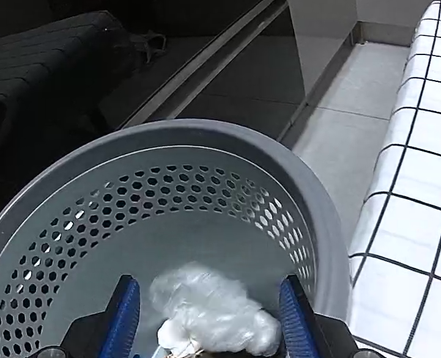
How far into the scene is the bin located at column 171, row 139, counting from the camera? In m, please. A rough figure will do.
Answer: About 0.29 metres.
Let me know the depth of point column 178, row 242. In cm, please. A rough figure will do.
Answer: Estimated at 36 centimetres.
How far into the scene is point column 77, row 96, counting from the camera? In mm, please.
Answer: Close to 379 millimetres.
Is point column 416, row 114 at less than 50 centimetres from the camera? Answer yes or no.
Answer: yes
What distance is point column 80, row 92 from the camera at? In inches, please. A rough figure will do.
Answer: Close to 15 inches.
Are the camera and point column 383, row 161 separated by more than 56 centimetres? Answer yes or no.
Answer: no
